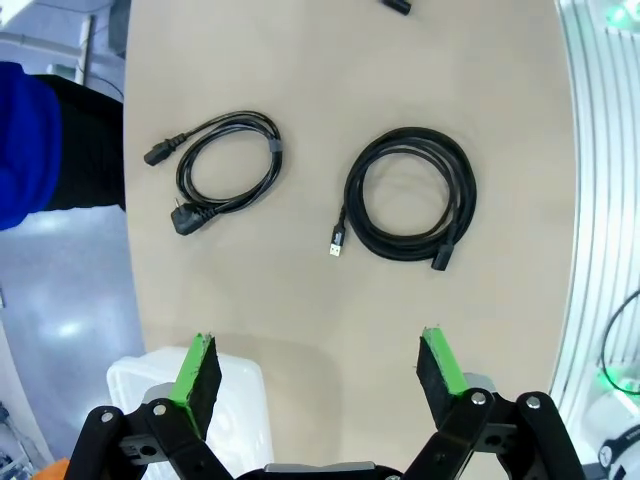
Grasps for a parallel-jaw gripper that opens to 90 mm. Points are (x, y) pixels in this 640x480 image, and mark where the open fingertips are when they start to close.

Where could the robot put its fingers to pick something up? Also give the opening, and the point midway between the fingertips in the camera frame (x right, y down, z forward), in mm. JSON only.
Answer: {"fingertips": [[426, 186], [478, 142]], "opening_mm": 76, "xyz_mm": [144, -89, 366]}

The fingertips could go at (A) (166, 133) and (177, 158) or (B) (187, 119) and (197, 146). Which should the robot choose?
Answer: A

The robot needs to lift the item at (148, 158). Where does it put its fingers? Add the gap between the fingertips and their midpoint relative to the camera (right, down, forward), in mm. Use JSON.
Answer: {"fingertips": [[163, 135], [175, 158]], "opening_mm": 39, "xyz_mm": [-201, -134, 444]}

